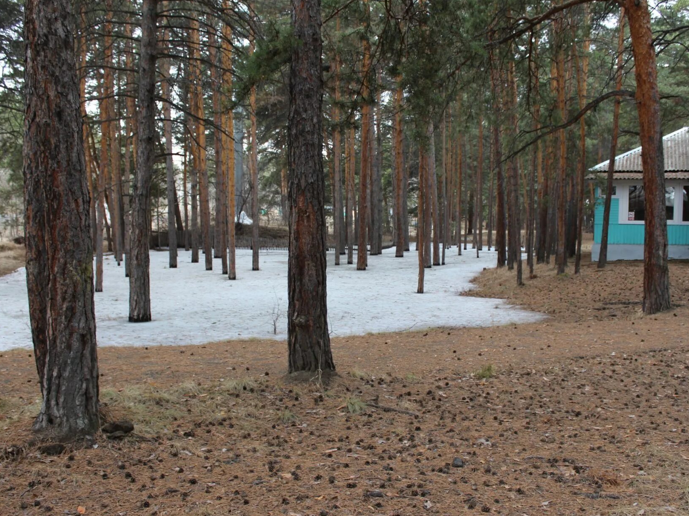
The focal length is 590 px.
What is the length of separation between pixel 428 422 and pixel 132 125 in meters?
26.1

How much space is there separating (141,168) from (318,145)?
6.94 metres

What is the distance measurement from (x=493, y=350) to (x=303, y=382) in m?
3.40

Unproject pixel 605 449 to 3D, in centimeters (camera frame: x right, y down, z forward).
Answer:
(191, 140, 425)

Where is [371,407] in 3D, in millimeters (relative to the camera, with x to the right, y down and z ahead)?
(242, 1336, 5271)

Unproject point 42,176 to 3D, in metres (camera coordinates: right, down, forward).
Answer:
(-1.95, -0.53, 3.88)

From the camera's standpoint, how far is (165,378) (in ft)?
20.3

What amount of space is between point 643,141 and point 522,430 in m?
7.74

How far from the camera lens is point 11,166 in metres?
24.2

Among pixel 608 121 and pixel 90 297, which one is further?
pixel 608 121

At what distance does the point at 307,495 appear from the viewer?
11.5ft

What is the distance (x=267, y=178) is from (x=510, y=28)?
112 feet

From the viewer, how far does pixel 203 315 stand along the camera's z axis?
1259 centimetres

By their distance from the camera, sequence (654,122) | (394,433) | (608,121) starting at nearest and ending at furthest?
(394,433) < (654,122) < (608,121)

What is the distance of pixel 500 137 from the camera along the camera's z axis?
834 inches

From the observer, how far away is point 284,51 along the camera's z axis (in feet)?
17.9

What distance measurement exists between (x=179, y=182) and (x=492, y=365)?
181 feet

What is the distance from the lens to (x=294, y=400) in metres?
5.24

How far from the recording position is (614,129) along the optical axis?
1720cm

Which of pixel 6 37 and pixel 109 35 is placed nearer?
pixel 109 35

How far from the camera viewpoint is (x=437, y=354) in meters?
7.86

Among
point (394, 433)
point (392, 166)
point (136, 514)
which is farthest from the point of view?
point (392, 166)

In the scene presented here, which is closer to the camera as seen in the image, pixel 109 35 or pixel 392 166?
pixel 109 35
